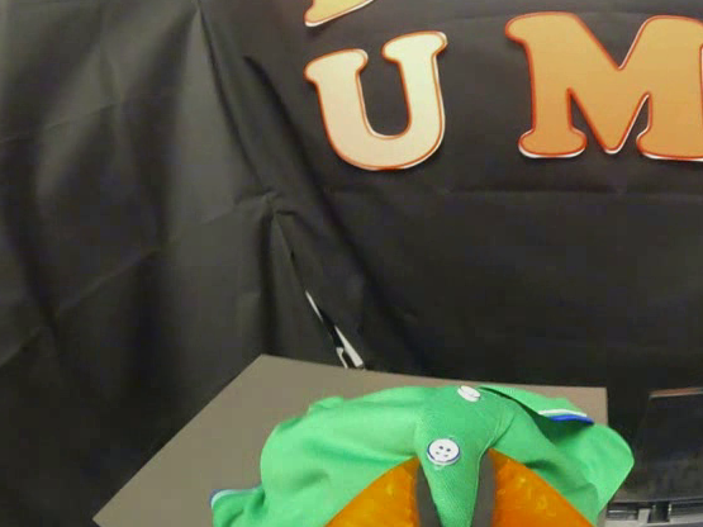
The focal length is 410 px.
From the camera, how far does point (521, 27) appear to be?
0.596 meters

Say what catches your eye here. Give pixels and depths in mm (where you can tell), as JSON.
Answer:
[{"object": "green shirt", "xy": [343, 460]}, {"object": "brown board", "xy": [205, 466], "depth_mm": 386}]

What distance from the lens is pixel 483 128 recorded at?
73.3cm

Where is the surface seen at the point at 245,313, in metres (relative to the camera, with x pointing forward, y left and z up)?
(0.951, 0.260, -0.131)

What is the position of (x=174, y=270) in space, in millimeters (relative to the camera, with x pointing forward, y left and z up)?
(803, 380, -12)

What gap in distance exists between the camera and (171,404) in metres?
0.761

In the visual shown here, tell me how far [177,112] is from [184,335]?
1.783 ft

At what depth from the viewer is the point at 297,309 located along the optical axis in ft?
3.557

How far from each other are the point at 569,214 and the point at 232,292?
0.760 meters

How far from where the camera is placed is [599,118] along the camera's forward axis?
60.9 centimetres

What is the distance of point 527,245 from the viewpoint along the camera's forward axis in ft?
2.629

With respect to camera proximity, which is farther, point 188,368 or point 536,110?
point 188,368

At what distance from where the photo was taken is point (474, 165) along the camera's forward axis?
0.780 m

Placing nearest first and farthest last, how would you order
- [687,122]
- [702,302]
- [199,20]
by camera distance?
[687,122] → [702,302] → [199,20]

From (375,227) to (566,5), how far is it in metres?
0.710

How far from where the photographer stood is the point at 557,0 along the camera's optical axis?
1.754 ft

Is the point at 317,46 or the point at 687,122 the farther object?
the point at 317,46
